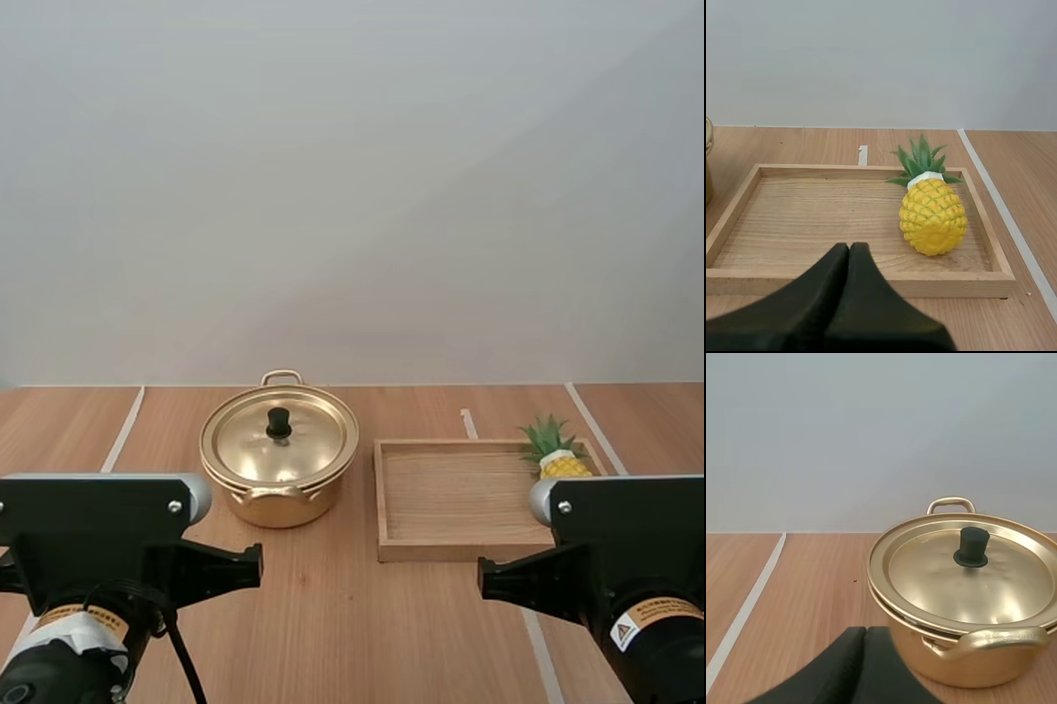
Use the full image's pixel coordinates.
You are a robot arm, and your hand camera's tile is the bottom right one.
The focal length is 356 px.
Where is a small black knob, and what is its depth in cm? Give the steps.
Pixel: (972, 547)
Opposite edges: (969, 567), (973, 526)
Span in pixels = √((973 - 969)² + (567 - 526)²) = 41 px
Actual span ≈ 3.3 cm
Depth = focal length × actual span / span in pixels = 356 × 3.3 / 41 = 28.7 cm
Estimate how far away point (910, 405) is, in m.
0.413
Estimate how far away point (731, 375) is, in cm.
39.0
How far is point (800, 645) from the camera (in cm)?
31.7
